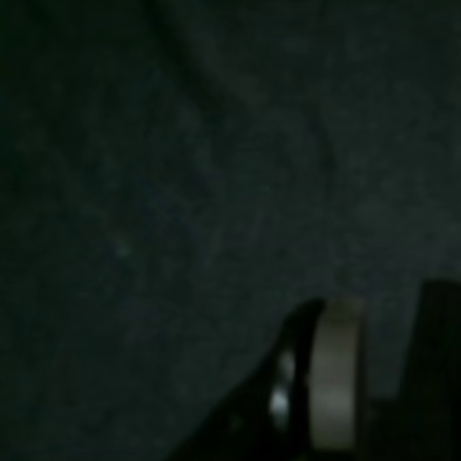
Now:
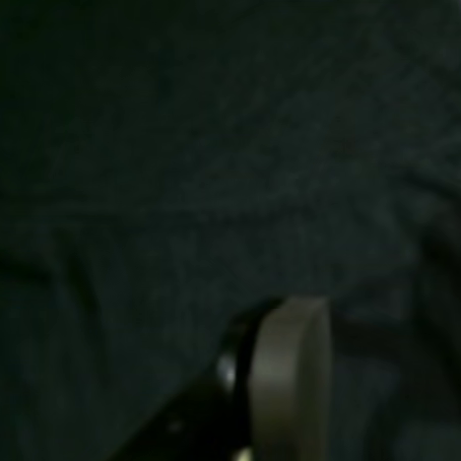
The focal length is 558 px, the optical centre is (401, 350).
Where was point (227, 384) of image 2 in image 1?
on the gripper
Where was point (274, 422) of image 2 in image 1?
on the gripper
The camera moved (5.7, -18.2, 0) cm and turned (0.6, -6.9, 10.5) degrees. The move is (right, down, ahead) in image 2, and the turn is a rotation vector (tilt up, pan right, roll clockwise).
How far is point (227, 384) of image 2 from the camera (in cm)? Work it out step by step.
In image 1: it moves with the camera, so can't triangulate
Estimated depth: about 8.6 cm
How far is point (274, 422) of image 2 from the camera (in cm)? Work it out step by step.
In image 1: it moves with the camera, so can't triangulate
Estimated depth: about 8.3 cm
